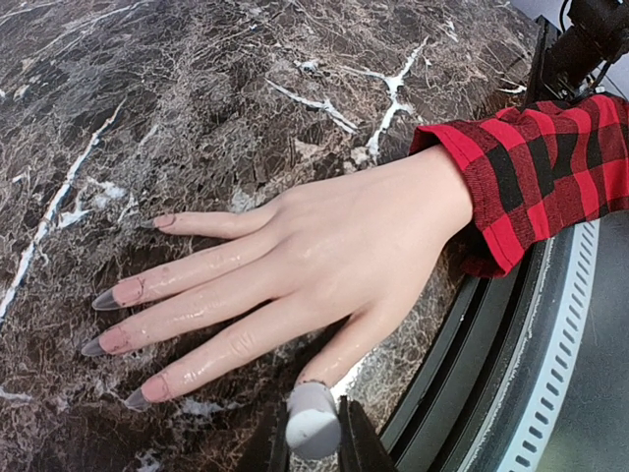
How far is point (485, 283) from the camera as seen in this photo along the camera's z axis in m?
0.194

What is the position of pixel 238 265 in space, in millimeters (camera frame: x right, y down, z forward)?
(-30, 12, 145)

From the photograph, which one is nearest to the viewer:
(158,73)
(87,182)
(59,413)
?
(59,413)

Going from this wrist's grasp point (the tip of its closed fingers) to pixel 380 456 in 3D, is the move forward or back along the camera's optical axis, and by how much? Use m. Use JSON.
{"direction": "back", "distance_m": 0.030}

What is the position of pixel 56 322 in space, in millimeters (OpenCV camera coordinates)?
(-129, 43, 137)

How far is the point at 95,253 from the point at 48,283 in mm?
33

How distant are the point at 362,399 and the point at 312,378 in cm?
4.2

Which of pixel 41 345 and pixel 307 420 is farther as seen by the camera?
pixel 41 345

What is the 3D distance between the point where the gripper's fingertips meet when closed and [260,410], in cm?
6.6

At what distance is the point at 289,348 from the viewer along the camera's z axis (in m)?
0.159

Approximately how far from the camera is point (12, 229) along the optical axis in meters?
0.145

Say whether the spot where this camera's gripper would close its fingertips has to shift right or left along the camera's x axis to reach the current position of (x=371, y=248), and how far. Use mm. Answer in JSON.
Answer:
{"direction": "right", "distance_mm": 27}

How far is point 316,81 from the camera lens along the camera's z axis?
0.223 meters

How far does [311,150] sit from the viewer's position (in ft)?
0.658

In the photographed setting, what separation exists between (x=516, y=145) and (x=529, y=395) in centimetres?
16.1

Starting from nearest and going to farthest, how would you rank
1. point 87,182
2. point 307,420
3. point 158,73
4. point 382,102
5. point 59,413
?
point 307,420 < point 59,413 < point 87,182 < point 158,73 < point 382,102

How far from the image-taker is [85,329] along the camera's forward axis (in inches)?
5.51

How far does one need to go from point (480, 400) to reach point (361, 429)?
137 mm

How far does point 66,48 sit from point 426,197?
0.287 metres

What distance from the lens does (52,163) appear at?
0.164 meters

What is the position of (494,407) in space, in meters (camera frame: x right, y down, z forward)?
(0.114, 0.103, 0.165)

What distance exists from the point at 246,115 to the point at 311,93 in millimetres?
49

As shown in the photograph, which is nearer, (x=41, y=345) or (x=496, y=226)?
(x=41, y=345)

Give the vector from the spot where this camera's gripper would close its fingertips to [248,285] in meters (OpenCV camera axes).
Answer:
(-0.027, -0.034, 0.046)

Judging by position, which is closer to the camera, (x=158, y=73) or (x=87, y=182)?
(x=87, y=182)

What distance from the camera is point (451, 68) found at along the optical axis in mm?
267

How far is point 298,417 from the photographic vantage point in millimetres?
80
